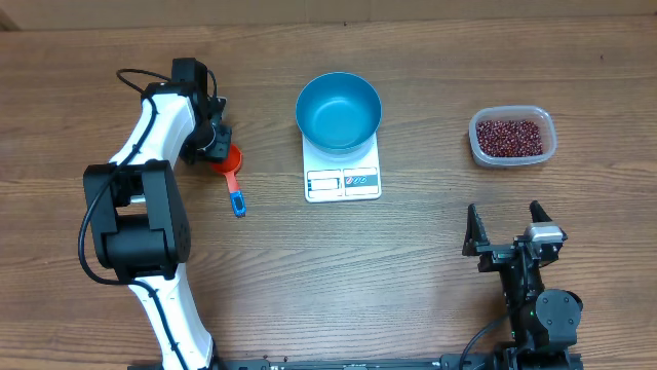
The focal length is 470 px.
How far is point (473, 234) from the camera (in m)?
0.704
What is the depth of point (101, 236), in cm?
52.3
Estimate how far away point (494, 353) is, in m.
0.710
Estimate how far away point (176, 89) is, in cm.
68.2
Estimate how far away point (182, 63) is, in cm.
77.3
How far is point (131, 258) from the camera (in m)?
0.532
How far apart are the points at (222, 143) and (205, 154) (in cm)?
3.6
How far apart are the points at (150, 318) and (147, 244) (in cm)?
12.9
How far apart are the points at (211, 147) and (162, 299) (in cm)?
34.7
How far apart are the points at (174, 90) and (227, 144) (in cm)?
19.9
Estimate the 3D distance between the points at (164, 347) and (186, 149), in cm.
36.7
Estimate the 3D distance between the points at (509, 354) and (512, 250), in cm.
14.5
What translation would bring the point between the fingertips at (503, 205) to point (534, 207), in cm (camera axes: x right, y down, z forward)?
4.7, 0.3, -0.5
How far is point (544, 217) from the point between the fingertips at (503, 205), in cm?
6.3
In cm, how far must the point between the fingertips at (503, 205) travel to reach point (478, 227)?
7.2
